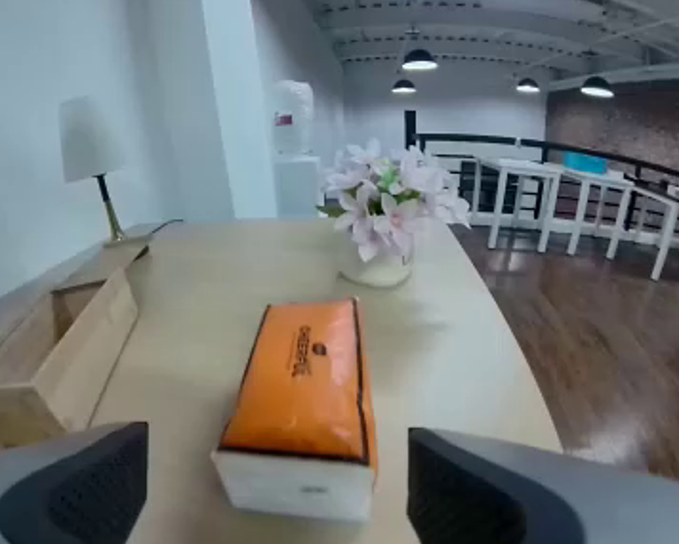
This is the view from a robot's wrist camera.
Tell me if the spot at pixel x=182, y=407 is nearer to the camera than 0.4 meters. (Y/N)
=> Y
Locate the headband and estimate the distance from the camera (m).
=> Not found
Please estimate how far the spot at pixel x=121, y=361 lies from the spot at pixel x=285, y=302. Round it.
=> ~0.23 meters
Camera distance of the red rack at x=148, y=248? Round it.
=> No red rack in this image
depth of the tissue pack at x=300, y=407
Round it.
=> ~0.15 meters
